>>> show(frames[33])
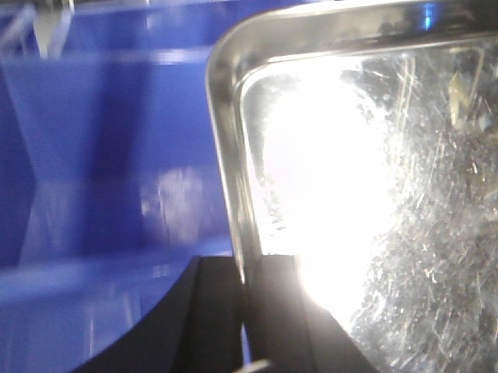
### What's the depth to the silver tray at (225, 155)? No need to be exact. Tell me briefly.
Roughly 15 cm from the viewpoint.

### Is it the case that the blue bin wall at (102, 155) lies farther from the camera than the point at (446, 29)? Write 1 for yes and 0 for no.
1

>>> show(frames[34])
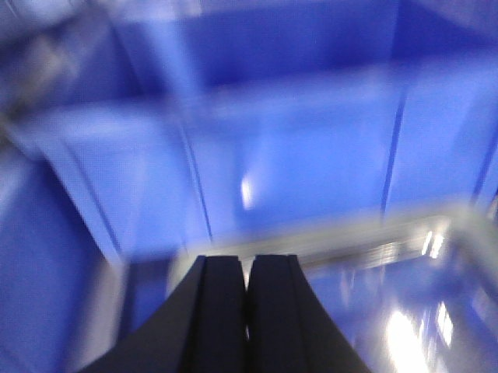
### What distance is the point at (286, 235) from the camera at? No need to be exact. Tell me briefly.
Around 38 cm.

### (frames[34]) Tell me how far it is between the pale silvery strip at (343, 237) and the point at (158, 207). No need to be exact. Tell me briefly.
Around 18 cm.

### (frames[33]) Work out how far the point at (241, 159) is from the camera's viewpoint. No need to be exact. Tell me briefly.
16 cm, roughly.

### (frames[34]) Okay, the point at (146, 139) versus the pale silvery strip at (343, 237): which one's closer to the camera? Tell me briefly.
That would be the point at (146, 139).

